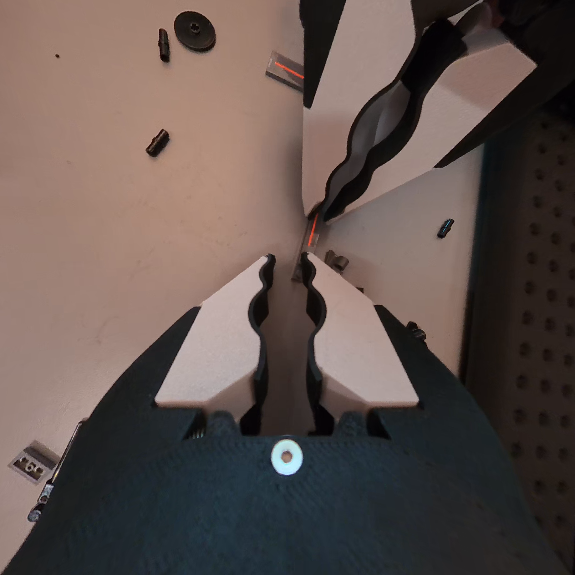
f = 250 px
| closer to viewer the grey plate @ [32, 461] vs the black wheel disc @ [195, 31] | grey plate |
| nearest pick (the point at [146, 34], the dark pegboard @ [541, 307]) | point at [146, 34] |
| the point at [13, 457] or the point at [165, 409] farther away | point at [13, 457] |
| foreground pick, the point at [461, 34] vs the point at [534, 306] | point at [461, 34] |
| estimated 3D distance, the point at [19, 162] to the dark pegboard @ [541, 307] (m) | 0.33 |
